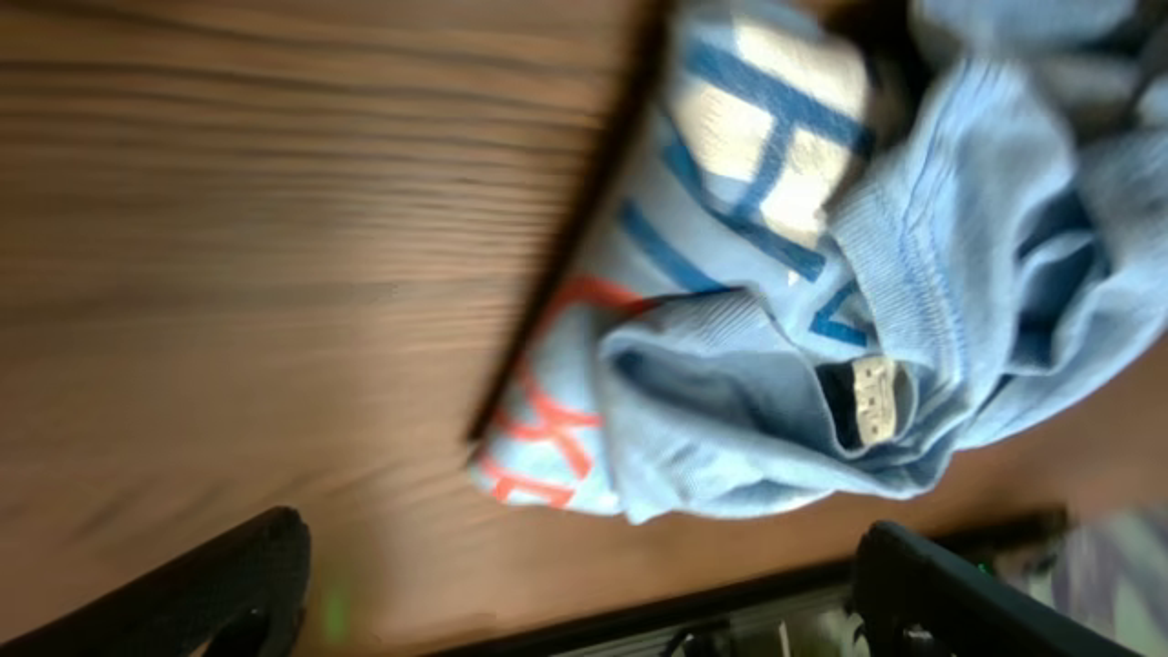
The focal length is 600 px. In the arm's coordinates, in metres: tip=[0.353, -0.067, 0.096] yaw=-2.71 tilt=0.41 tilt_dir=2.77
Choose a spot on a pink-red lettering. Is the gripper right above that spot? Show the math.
Pink-red lettering: pixel (575, 453)
Where the gripper would land: (476, 205)
Offset right in the image: about 0.022 m
Offset up in the image: about -0.089 m
Image right, in the arm's axes = (cos(yaw), sin(yaw)) = (cos(-2.71), sin(-2.71)) = (-0.908, -0.418)
Image up, in the arm's axes = (-sin(yaw), cos(yaw)) = (0.418, -0.908)
Move = offset right * image right + offset up * image up = 0.022 * (-0.908, -0.418) + (-0.089) * (0.418, -0.908) = (-0.057, 0.072) m
Goal = tip + move = (0.353, -0.067) + (-0.057, 0.072) = (0.296, 0.005) m
Length of the move = sqrt((-0.057)^2 + 0.072^2) = 0.092 m
Lined up (within 0.02 m)? 0.092 >= 0.02, so no
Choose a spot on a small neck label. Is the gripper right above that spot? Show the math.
Small neck label: pixel (873, 396)
Where the gripper would land: (476, 205)
Offset right in the image: about 0.106 m
Offset up in the image: about -0.048 m
Image right, in the arm's axes = (cos(yaw), sin(yaw)) = (cos(-2.71), sin(-2.71)) = (-0.908, -0.418)
Image up, in the arm's axes = (-sin(yaw), cos(yaw)) = (0.418, -0.908)
Move = offset right * image right + offset up * image up = 0.106 * (-0.908, -0.418) + (-0.048) * (0.418, -0.908) = (-0.116, -0.001) m
Goal = tip + move = (0.353, -0.067) + (-0.116, -0.001) = (0.237, -0.068) m
Length of the move = sqrt((-0.116)^2 + (-0.001)^2) = 0.116 m
Lined up (within 0.02 m)? 0.116 >= 0.02, so no
